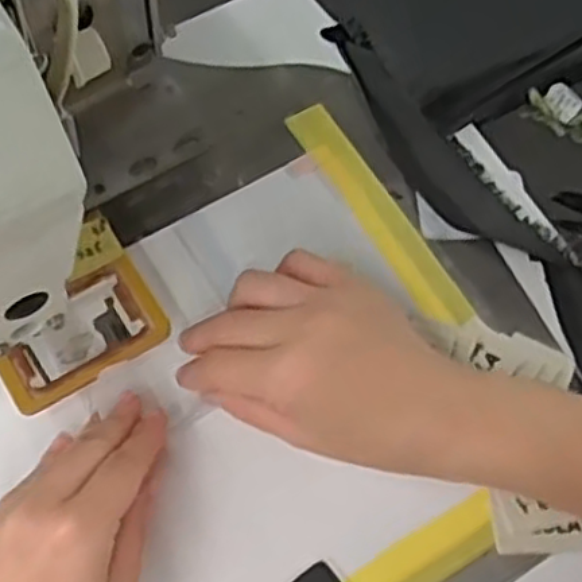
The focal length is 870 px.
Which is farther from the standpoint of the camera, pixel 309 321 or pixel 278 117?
pixel 278 117

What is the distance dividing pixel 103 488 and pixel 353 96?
0.26m

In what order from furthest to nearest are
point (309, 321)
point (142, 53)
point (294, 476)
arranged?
point (142, 53), point (294, 476), point (309, 321)

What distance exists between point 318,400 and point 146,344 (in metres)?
0.10

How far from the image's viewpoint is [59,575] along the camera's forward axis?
1.044ft

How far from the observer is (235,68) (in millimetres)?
485

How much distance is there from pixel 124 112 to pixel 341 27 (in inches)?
5.67

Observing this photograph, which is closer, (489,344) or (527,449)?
(527,449)

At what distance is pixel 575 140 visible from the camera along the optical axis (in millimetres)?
510

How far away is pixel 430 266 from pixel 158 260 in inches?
5.63

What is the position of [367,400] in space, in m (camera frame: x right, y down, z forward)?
(0.031, 0.045, 0.357)

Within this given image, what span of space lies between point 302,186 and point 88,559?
23.2 cm

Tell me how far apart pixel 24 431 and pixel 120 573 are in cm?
9.9

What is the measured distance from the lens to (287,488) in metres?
0.41

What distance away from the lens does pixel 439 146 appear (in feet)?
1.59

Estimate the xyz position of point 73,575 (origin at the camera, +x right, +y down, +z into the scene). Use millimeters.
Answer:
(-81, 107, 322)

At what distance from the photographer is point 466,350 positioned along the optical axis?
0.44 meters

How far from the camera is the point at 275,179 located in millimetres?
476

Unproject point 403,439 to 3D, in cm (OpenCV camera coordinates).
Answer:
(4.6, 6.2, 36.1)

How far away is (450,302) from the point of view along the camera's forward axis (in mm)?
453

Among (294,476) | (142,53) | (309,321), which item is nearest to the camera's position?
(309,321)

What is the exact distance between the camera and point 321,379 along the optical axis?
0.35 meters

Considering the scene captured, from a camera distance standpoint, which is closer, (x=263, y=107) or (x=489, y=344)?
(x=489, y=344)
